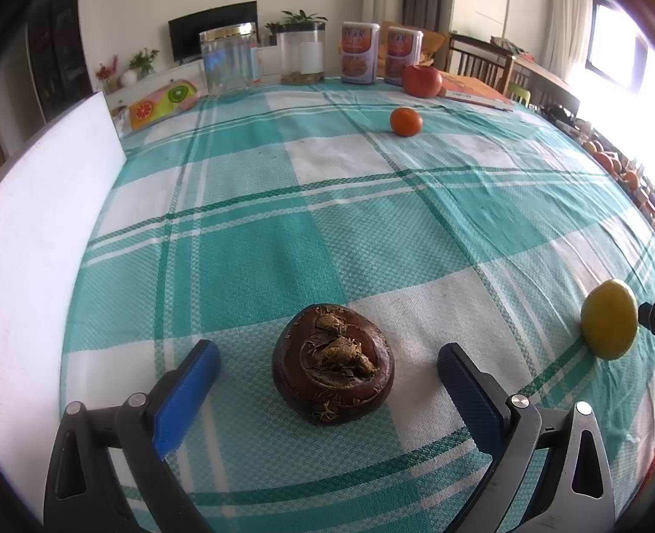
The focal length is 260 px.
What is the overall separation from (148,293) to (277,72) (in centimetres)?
43.3

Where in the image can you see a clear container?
[301, 56]

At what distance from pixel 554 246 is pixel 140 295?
294 mm

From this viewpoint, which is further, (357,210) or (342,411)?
(357,210)

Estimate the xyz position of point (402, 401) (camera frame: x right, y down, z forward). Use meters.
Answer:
(0.031, 0.056, 0.098)

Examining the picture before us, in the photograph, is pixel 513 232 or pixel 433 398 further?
pixel 513 232

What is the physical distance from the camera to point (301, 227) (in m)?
0.157

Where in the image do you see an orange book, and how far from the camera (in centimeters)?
[475, 92], 37.0 centimeters

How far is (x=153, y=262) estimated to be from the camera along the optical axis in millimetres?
139

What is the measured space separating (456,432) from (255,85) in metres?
0.474

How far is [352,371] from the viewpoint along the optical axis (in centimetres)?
8.3

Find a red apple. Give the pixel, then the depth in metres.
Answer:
[422, 80], 0.322 metres

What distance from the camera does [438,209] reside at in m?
0.170

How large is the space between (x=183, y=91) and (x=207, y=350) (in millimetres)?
397

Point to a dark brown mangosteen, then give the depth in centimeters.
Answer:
(332, 364), 8.4 centimeters

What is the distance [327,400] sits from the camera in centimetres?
7.9

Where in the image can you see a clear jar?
(230,59)

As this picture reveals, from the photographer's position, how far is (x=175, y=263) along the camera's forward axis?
14.0 cm

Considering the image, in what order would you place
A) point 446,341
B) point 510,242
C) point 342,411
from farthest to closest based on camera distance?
point 510,242
point 446,341
point 342,411

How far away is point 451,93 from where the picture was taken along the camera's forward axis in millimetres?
356

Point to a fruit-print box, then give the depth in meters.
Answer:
[162, 102], 0.285 meters

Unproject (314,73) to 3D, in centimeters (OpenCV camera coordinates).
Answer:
(-2.2, -32.5, 36.1)

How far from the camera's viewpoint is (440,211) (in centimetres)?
16.8
